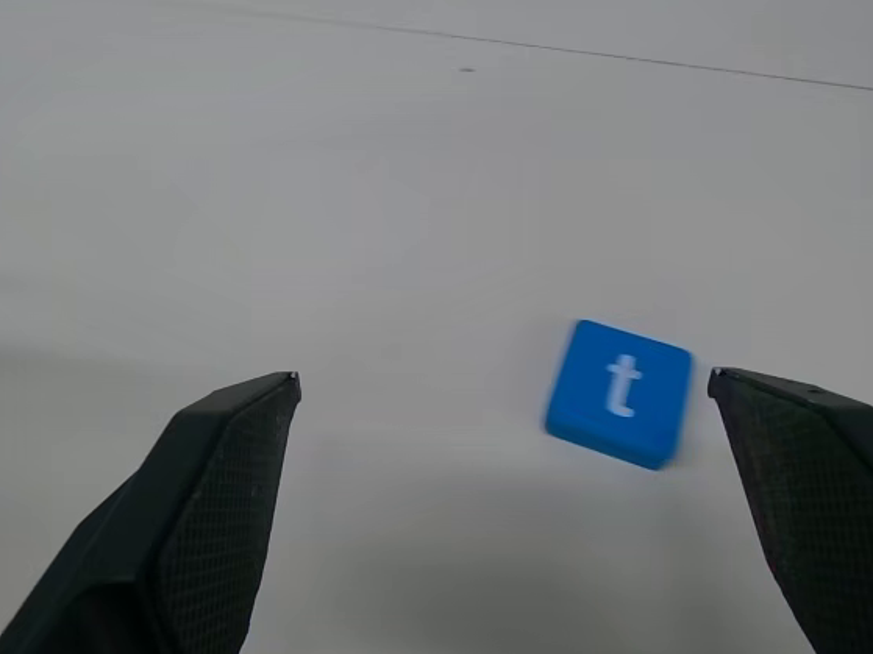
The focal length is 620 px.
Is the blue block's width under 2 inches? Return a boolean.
true
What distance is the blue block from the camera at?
approx. 6.4 inches
